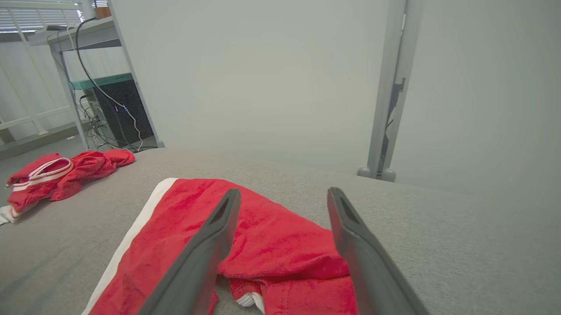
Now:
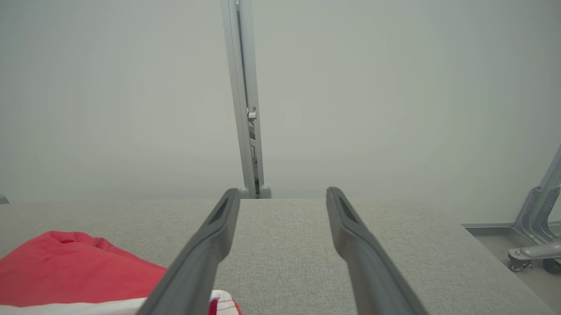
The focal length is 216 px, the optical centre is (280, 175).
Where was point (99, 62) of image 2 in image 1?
[252, 26]
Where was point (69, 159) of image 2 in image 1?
[214, 117]
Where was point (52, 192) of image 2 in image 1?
[197, 143]
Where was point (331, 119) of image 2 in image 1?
[509, 100]
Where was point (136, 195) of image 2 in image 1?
[260, 156]
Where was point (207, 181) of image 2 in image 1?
[328, 153]
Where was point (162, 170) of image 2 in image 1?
[288, 137]
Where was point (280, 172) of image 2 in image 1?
[414, 156]
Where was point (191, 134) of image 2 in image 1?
[324, 103]
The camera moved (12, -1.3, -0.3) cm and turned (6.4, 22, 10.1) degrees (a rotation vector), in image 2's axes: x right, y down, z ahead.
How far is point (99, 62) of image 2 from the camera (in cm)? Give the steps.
In image 1: (252, 26)
Lens distortion: too large to triangulate
Depth ≈ 58.0 cm
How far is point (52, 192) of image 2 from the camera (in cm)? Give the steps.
In image 1: (197, 143)
Lens distortion: too large to triangulate
Depth ≈ 76.4 cm
